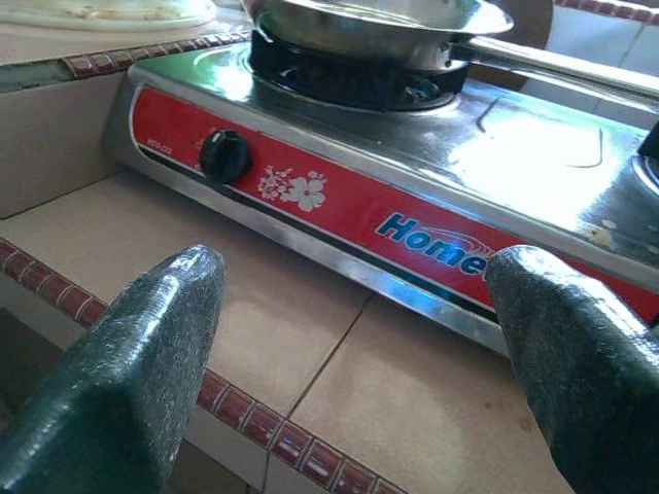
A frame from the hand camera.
**Question:** At what distance from the camera does the surface at x=84, y=167 appear?
**Answer:** around 374mm

**Question:** The surface at x=90, y=338 and the surface at x=646, y=250: which of them is farther from the lens?
**Answer:** the surface at x=646, y=250

**Question:** For this image, is the camera closer to the surface at x=417, y=207 or not, when compared with the surface at x=430, y=114?
**Answer:** yes

**Question:** How far into the scene is the surface at x=138, y=100, counting from the camera?
**Answer:** around 362mm

**Question:** Along the viewing direction, how far away is the surface at x=163, y=434?
**Answer:** around 67mm

